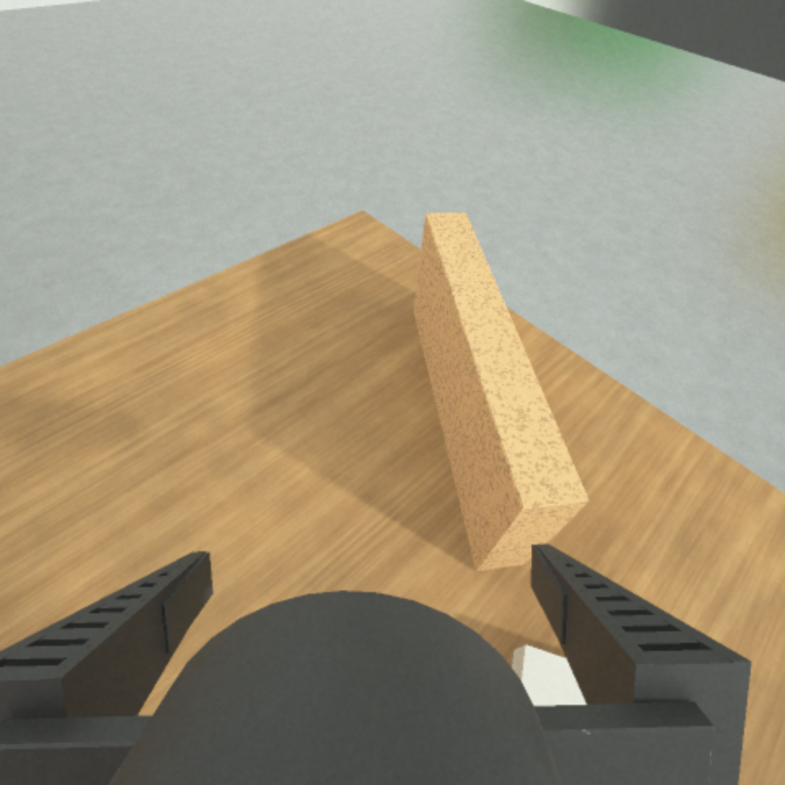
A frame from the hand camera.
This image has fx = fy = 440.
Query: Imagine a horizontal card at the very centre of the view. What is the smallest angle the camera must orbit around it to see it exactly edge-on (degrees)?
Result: 53
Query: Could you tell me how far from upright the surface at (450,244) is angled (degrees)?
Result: 90
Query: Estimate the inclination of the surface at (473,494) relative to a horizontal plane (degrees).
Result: 90
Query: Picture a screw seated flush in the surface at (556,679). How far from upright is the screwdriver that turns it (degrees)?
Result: 0
